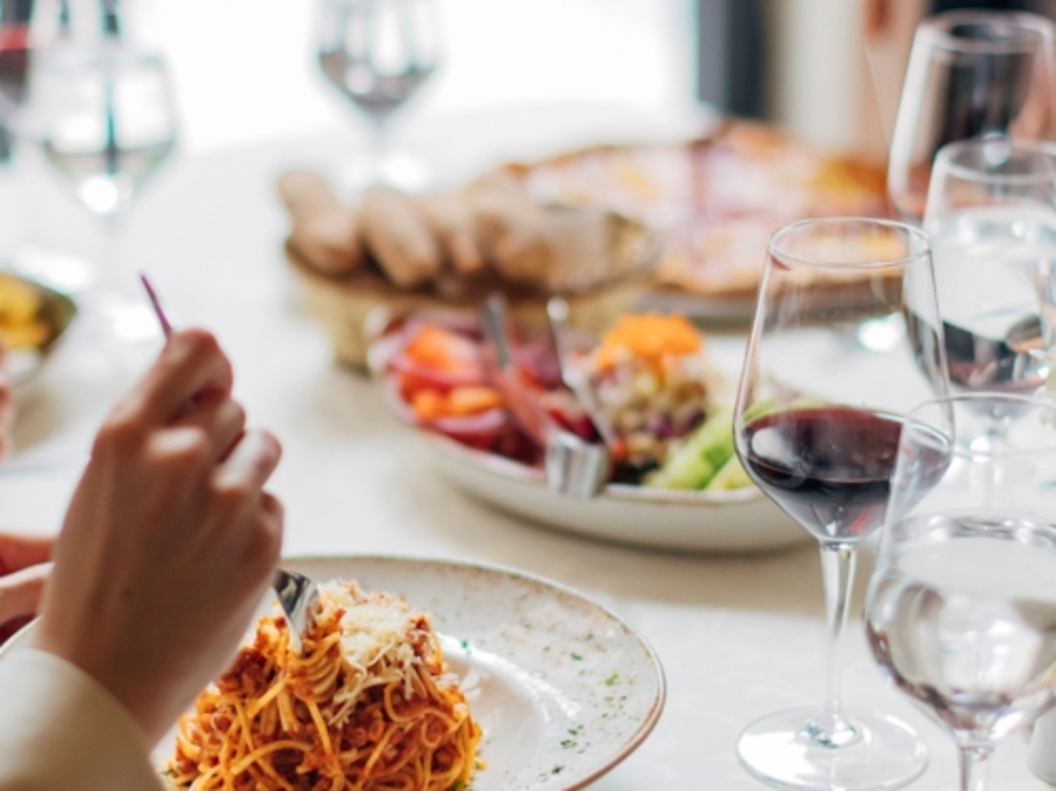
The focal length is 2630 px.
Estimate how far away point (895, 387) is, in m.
1.000
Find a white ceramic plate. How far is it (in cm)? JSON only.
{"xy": [513, 687], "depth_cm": 105.3}
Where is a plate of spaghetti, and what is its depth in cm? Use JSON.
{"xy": [408, 712], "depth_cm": 97.0}
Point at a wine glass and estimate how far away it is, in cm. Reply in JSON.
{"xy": [836, 458], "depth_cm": 99.4}
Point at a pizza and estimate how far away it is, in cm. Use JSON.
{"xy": [710, 200], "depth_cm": 173.0}
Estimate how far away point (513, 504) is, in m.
1.248
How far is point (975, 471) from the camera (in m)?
0.883
